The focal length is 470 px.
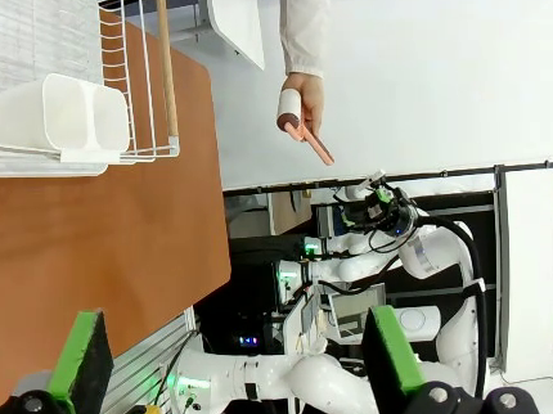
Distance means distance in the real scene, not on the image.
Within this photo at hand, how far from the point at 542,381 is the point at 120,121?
145.99 inches

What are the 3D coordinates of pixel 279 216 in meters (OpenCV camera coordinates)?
(0.018, 0.051, 2.475)

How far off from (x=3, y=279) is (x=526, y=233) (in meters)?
3.356

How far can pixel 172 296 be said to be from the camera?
0.916 metres

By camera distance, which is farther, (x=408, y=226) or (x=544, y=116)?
(x=544, y=116)

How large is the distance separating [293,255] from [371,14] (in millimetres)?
1104

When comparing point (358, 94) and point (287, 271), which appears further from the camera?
point (287, 271)

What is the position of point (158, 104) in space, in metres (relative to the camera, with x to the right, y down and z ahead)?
(-0.239, -0.209, 0.916)

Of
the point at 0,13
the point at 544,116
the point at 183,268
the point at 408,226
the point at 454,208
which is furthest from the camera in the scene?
the point at 454,208

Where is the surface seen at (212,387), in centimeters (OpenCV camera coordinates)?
(-14.1, 42.0, 102.0)

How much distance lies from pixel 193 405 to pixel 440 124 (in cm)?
146.4

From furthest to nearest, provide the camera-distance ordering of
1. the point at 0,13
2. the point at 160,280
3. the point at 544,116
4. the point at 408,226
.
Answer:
the point at 544,116 > the point at 408,226 > the point at 160,280 > the point at 0,13

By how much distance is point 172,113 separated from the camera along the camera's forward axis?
2.180 ft

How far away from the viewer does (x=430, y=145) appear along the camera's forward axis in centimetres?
188.3

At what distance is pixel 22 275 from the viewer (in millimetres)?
500

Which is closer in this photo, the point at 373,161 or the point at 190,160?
the point at 190,160

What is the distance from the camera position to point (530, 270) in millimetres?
3089

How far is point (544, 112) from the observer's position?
177.7 cm

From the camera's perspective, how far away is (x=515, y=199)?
304.2 centimetres

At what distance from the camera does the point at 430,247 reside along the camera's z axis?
1092 mm

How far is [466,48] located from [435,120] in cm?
33.9

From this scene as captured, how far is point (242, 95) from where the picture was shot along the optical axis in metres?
1.945

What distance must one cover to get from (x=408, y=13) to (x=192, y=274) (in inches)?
56.68
